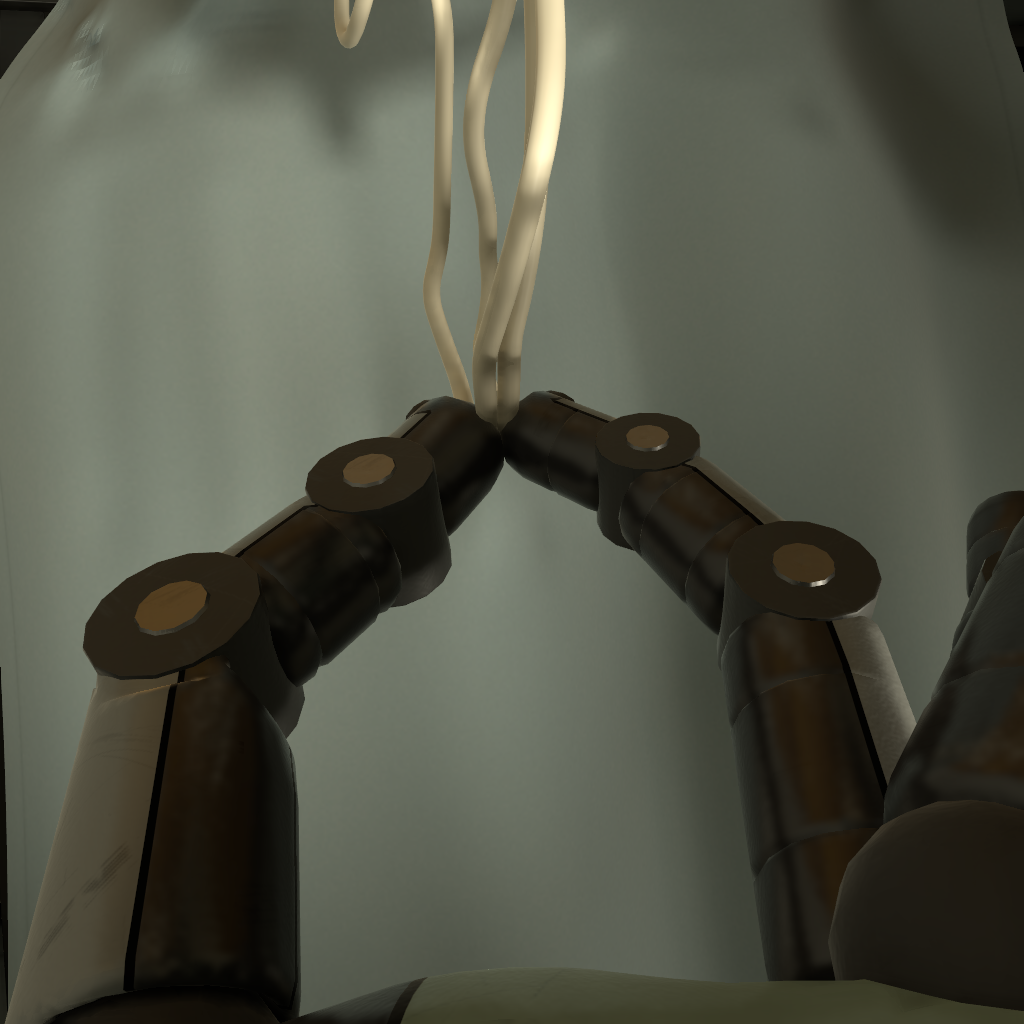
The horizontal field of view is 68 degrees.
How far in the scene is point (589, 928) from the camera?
471 millimetres

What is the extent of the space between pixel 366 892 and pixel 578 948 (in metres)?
0.135

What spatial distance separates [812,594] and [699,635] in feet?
1.589

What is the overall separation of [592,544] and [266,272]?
0.278 metres

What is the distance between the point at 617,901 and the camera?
0.494 metres

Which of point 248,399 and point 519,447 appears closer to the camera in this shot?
point 519,447

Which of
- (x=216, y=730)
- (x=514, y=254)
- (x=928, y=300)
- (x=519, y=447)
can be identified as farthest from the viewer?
(x=928, y=300)

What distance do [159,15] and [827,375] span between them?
0.477 meters

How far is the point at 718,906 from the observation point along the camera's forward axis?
0.550 metres

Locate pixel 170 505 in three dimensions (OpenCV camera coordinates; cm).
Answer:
(-20.3, -0.4, 45.0)

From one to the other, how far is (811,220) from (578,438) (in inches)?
19.46

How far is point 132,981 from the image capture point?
5.8 centimetres

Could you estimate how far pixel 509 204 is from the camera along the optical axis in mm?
535

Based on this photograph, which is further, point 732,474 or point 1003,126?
point 1003,126

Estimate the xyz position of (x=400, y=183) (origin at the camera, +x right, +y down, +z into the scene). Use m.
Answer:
(-0.070, -0.205, 0.472)

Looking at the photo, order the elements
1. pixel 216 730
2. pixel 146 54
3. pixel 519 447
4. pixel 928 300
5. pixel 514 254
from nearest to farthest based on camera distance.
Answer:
pixel 216 730 → pixel 514 254 → pixel 519 447 → pixel 146 54 → pixel 928 300

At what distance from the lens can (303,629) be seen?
3.83 inches

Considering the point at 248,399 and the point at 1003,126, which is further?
the point at 1003,126

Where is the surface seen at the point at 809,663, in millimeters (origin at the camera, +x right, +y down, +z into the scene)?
(31, 16, 78)

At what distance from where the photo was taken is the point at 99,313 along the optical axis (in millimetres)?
465

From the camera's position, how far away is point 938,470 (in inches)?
21.57

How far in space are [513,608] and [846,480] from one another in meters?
0.250

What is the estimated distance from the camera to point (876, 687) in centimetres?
7.6
